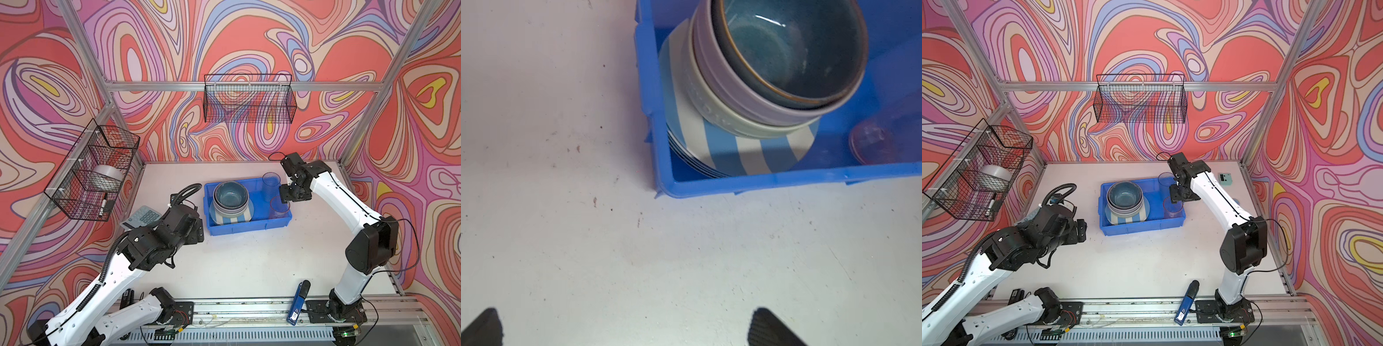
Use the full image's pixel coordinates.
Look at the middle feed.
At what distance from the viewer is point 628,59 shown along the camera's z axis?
0.38 meters

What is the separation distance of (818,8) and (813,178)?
0.15 m

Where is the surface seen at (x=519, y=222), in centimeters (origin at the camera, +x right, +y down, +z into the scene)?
(-19.3, 5.3, 30.1)

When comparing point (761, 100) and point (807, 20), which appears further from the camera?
point (807, 20)

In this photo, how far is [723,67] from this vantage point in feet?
0.79

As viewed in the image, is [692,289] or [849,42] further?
[692,289]

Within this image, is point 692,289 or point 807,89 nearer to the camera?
point 807,89

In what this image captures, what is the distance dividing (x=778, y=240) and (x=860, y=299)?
0.376ft

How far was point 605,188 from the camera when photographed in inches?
13.35

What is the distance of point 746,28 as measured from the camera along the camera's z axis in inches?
12.56

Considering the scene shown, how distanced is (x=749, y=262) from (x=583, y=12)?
0.37 metres

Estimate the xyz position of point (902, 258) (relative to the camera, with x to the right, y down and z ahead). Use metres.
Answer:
(0.253, 0.098, 0.441)

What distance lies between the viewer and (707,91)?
0.27m

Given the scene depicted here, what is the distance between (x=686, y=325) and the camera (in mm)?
340

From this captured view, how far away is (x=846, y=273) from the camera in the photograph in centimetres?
41.3

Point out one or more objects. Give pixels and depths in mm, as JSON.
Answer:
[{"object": "bin", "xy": [796, 176], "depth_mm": 302}]

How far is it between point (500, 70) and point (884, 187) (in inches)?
20.49

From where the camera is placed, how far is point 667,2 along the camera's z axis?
1.178 feet
